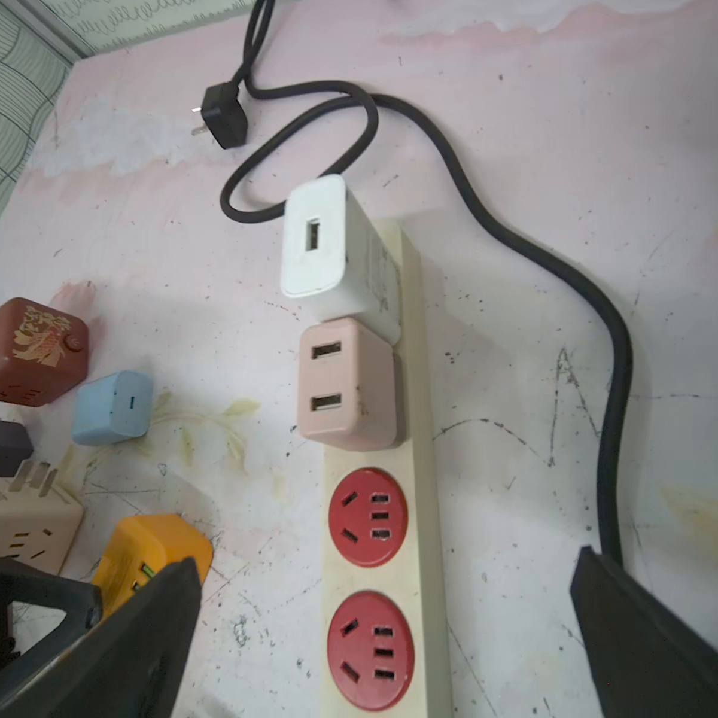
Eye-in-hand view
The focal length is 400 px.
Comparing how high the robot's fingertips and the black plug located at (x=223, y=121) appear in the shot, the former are lower.
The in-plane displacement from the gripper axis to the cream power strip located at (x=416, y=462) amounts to 0.6 inches right and 1.1 inches down.
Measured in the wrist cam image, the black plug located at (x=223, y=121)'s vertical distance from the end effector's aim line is 3.9 inches up.
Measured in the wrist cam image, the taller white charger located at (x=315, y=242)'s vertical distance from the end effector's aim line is 2.2 inches up.
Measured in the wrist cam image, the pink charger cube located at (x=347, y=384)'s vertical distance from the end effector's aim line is 0.6 inches up.
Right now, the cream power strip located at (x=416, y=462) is 3.1 inches from the gripper tips.
